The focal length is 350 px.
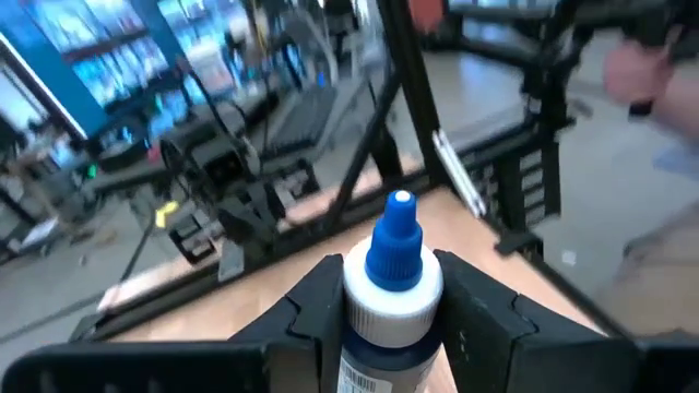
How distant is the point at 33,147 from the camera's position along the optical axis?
155.93 inches

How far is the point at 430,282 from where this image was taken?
8.8cm

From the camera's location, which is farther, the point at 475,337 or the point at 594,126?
the point at 594,126

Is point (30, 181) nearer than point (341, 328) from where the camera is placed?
No

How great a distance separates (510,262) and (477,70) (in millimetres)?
3428

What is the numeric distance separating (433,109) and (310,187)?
24.9cm

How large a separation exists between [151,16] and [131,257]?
7.162 ft

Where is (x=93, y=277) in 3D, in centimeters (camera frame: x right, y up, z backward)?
(-207.9, -62.2, -281.0)

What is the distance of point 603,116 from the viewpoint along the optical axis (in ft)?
6.980

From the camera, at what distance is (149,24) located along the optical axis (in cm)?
130.2

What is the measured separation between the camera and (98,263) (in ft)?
9.777

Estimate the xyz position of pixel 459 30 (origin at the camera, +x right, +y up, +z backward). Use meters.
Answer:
(0.210, 0.335, -0.691)

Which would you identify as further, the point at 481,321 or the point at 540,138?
the point at 540,138

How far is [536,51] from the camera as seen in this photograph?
590 millimetres

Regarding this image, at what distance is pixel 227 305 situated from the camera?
60.0cm

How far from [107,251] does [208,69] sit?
109.89 inches

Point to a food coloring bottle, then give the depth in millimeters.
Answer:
(394, 286), 84 millimeters

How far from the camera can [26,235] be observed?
156.80 inches
